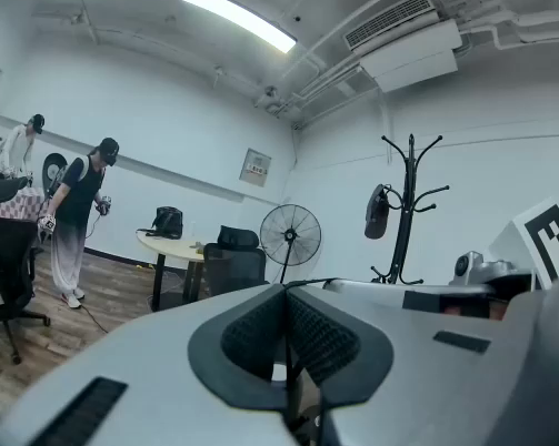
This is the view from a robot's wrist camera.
Q: If I'm looking through this camera, how far away is the standing fan at (290,235)?
A: Somewhere near 2.26 meters.
Q: What's the distance from my viewpoint to the cap at (376,213)?
A: About 0.87 meters from the camera.
Q: depth from camera for the round table at (179,246)
A: The depth is 1.34 meters.
